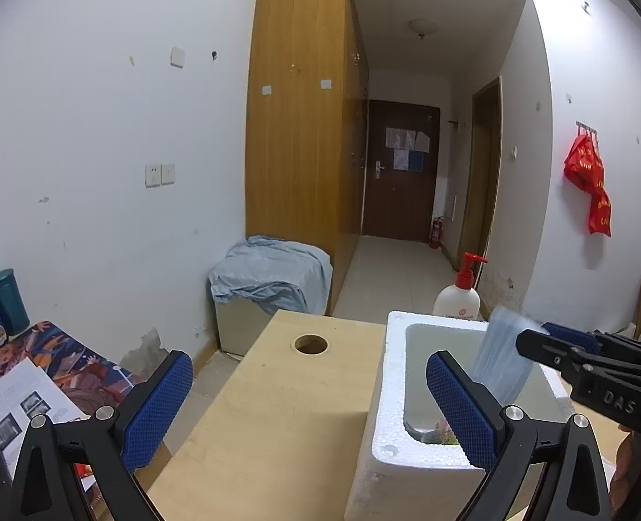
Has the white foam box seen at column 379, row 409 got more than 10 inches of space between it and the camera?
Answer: no
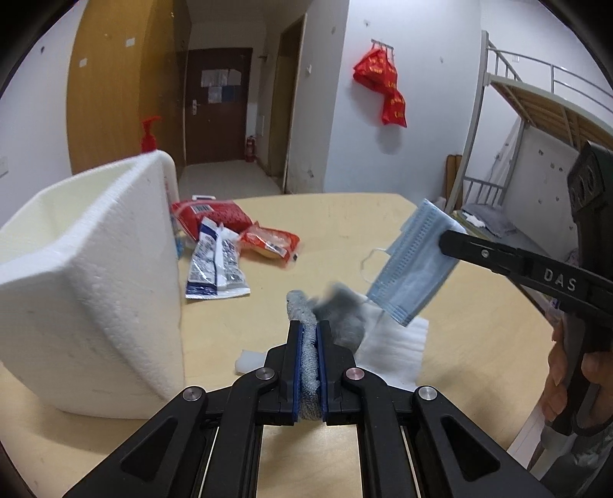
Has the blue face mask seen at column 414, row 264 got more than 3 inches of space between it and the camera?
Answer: yes
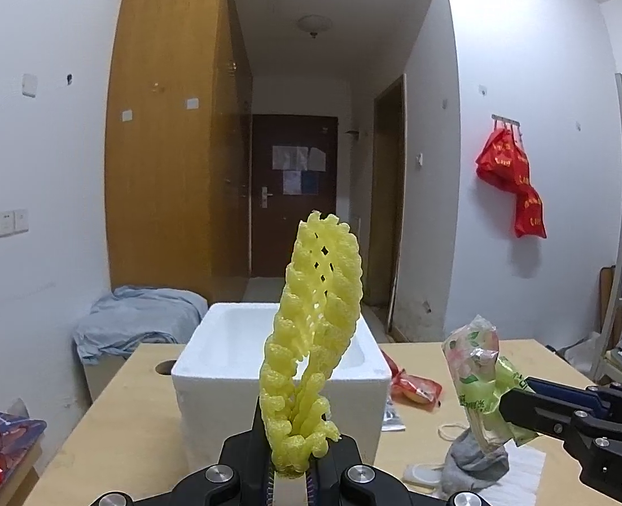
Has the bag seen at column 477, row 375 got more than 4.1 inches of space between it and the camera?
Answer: yes
